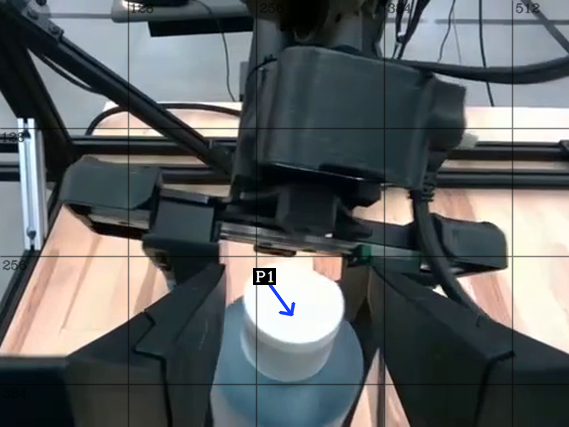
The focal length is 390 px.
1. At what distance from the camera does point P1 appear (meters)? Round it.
0.10
